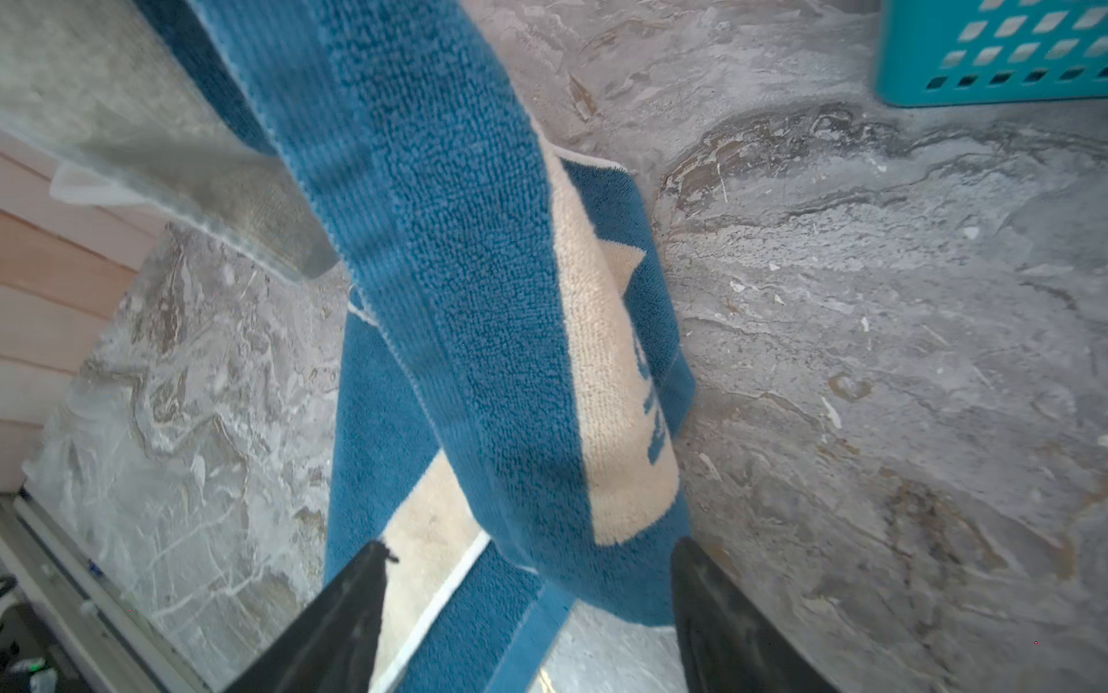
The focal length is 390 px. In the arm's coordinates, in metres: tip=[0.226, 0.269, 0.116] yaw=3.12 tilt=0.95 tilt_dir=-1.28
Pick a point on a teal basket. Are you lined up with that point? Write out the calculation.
Teal basket: pixel (964, 51)
Spot straight below the gripper: (610, 542)
Gap right in the picture ≈ 0.175 m
Gap up in the picture ≈ 0.179 m
Picture right, in the arm's axes = (cos(yaw), sin(yaw)) = (cos(3.12), sin(3.12)) = (-1.000, 0.022)
Picture up, in the arm's axes = (-sin(yaw), cos(yaw)) = (-0.022, -1.000)
Move = gap right * picture right + gap up * picture up = 0.175 * (-1.000, 0.022) + 0.179 * (-0.022, -1.000) = (-0.179, -0.175) m
New position = tip + move = (0.226, 0.269) + (-0.179, -0.175) = (0.047, 0.094) m
Distance to move = sqrt((-0.179)^2 + (-0.175)^2) = 0.250 m
Lined up (within 0.02 m)? 0.250 >= 0.02, so no
